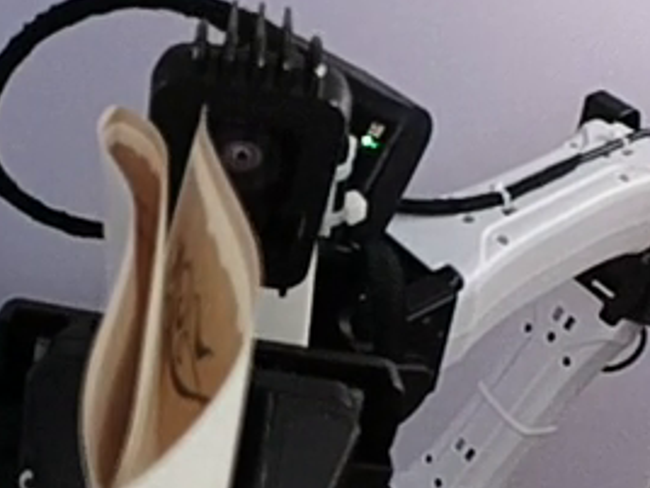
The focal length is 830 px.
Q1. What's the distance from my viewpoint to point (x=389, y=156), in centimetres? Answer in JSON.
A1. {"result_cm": 26.8}

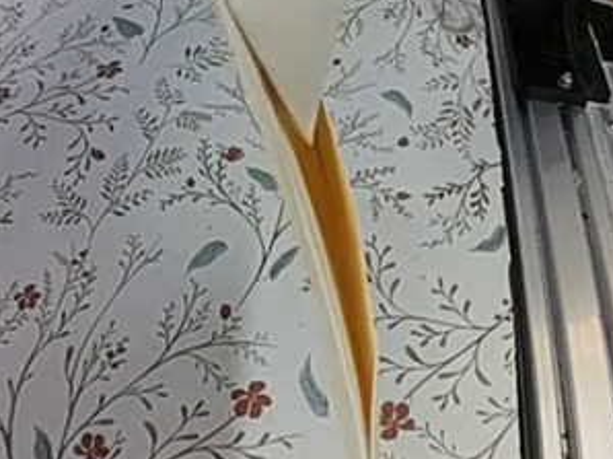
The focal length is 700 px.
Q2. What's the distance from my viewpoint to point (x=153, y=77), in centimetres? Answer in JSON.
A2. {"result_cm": 44.4}

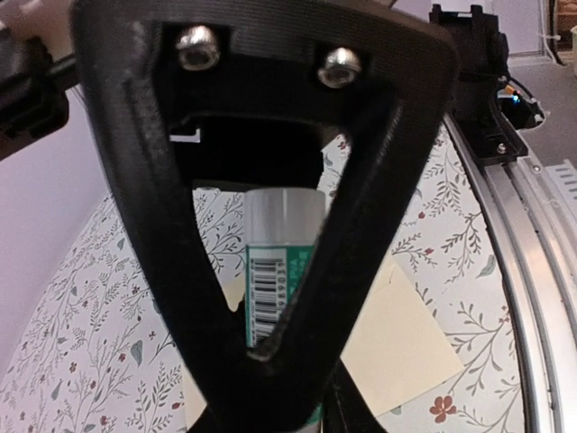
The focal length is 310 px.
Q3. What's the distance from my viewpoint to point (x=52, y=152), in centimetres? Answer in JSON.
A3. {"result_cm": 54.8}

